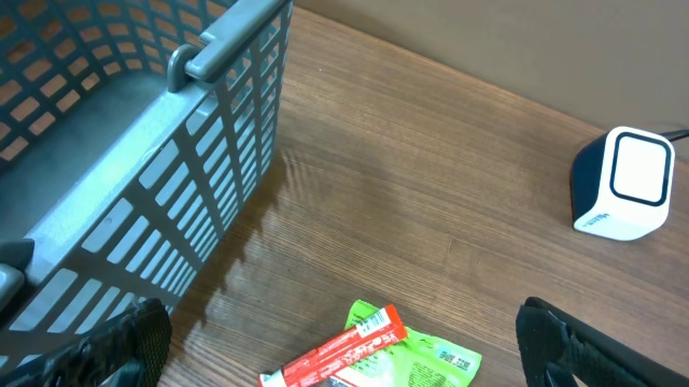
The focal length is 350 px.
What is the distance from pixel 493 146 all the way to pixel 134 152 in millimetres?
471

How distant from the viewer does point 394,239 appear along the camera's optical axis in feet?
1.387

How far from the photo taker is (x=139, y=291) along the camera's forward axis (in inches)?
9.04

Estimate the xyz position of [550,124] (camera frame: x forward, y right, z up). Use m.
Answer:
(0.537, 0.318, 0.109)

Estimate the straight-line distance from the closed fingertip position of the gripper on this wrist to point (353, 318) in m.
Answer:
0.288

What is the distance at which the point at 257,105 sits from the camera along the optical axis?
0.265 metres

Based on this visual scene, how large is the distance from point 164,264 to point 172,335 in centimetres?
14.5

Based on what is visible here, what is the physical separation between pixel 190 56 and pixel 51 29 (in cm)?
32.3

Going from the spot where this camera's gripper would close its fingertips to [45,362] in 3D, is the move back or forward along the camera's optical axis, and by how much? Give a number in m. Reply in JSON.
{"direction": "back", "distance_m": 0.033}

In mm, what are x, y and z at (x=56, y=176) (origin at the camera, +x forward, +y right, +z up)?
(380, -318, 19)

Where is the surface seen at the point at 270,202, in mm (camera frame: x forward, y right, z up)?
(422, -90, -10)

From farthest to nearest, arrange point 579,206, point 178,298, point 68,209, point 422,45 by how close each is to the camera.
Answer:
point 422,45, point 579,206, point 178,298, point 68,209

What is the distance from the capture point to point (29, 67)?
0.365 metres

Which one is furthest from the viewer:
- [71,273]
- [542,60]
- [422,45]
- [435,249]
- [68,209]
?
[422,45]

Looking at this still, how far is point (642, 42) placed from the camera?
42.9cm

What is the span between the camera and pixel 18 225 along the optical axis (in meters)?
0.354

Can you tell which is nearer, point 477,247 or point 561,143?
point 477,247

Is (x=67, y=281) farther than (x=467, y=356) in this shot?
No

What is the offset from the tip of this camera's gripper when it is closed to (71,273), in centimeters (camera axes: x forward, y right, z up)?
(6.0, -12.2, -0.2)

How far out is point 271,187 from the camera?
0.430 metres

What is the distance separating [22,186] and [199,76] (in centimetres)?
35.3

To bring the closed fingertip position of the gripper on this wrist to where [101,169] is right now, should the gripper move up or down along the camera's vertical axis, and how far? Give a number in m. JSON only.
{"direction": "up", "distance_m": 0.044}

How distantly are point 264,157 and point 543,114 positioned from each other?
0.444m

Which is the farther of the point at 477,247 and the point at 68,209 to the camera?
the point at 477,247

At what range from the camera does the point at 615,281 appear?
43.8 cm

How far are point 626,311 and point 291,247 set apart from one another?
0.414m

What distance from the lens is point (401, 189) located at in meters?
0.453
